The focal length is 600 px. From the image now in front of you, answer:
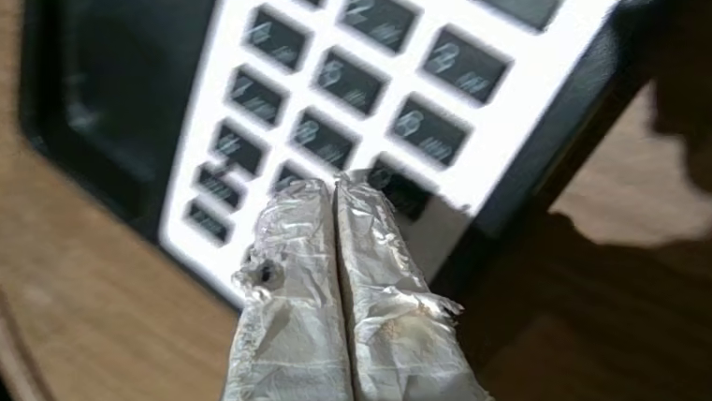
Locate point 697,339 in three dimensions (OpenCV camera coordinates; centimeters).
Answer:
(8.2, 3.4, 15.5)

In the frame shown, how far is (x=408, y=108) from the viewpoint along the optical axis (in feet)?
0.420

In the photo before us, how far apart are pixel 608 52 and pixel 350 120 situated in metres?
0.051

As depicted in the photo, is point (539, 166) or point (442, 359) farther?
point (539, 166)

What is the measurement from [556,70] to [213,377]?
163mm

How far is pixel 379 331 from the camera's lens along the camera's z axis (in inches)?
3.28

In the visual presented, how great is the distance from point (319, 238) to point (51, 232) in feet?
0.625

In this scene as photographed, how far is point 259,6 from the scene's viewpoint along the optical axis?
0.134 meters

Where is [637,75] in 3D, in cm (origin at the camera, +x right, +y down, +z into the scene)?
(6.3, -2.8, 14.8)

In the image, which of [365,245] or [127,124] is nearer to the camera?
[365,245]

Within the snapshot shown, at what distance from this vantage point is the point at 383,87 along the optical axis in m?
0.129

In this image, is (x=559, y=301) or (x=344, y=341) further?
(x=559, y=301)

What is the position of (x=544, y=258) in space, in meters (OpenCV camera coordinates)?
(0.049, 0.016, 0.166)

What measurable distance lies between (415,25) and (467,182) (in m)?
0.033

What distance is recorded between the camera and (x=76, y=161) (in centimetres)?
18.5

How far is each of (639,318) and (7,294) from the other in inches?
10.46

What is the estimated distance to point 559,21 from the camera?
11.1cm

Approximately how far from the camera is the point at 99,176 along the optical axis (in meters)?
0.183

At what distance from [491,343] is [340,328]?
0.105 metres

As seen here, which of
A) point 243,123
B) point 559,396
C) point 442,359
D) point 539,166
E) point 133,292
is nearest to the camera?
point 442,359

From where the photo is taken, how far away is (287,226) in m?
0.103

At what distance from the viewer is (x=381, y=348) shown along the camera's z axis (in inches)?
3.19

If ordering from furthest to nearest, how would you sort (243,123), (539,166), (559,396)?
(559,396) → (243,123) → (539,166)
